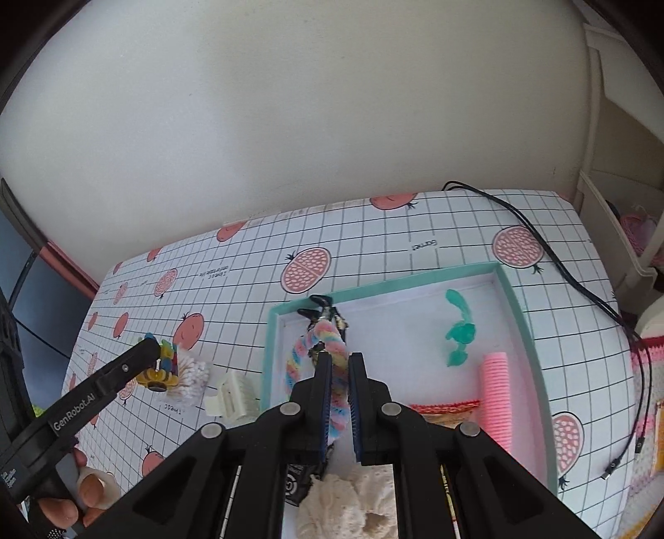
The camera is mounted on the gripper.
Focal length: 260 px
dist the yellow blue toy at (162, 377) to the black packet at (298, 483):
0.135 meters
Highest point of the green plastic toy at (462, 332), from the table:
0.053 meters
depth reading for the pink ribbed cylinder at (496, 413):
0.143 meters
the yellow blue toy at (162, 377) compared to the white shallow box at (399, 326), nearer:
The yellow blue toy
